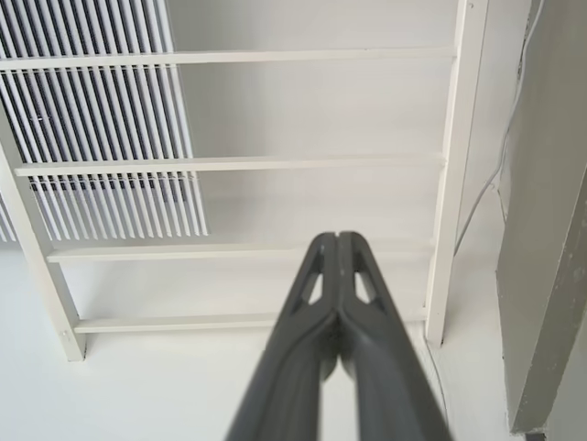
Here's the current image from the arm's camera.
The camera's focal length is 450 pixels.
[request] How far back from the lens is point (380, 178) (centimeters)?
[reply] about 109.5 cm
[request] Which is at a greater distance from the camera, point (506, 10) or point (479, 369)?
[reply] point (479, 369)
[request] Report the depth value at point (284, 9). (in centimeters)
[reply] about 94.0 cm
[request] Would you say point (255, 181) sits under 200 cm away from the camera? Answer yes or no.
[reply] yes
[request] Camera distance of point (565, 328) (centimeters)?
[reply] about 82.6 cm
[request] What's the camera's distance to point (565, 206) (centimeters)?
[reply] about 73.1 cm
